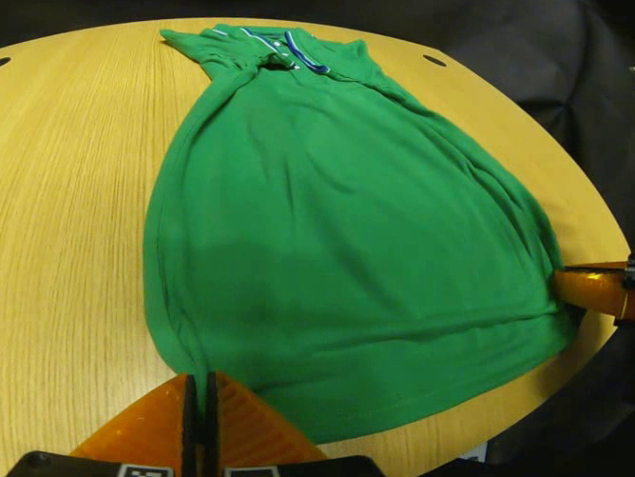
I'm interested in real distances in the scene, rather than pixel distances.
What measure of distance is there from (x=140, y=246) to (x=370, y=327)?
0.137m

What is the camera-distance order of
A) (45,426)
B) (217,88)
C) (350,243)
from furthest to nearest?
(217,88), (350,243), (45,426)

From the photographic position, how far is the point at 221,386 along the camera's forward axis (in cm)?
11.2

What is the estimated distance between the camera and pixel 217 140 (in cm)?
20.0

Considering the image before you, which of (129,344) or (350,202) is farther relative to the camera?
(350,202)

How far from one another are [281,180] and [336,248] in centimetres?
6.1

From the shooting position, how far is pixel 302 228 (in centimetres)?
18.0

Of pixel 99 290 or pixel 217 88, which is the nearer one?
pixel 99 290

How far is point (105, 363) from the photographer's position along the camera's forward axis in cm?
10.5

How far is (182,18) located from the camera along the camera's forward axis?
36.7 centimetres

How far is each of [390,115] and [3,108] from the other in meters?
0.407

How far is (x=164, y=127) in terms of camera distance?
194 mm

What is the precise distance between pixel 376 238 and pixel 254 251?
0.079 metres

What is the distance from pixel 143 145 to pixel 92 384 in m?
0.180

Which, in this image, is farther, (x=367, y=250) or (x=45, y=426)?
(x=367, y=250)

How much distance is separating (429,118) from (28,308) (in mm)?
392

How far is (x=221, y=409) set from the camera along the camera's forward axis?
0.310 feet

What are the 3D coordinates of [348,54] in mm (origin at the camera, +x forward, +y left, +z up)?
(356, -71, 285)

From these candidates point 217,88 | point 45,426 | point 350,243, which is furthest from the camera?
point 217,88

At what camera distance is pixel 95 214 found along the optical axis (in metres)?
0.140

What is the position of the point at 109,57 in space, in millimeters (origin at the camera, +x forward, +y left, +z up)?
(243, 225, 262)

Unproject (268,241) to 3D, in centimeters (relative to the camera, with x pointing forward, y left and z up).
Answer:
(16.8, 2.7, -0.2)

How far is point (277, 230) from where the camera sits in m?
0.173
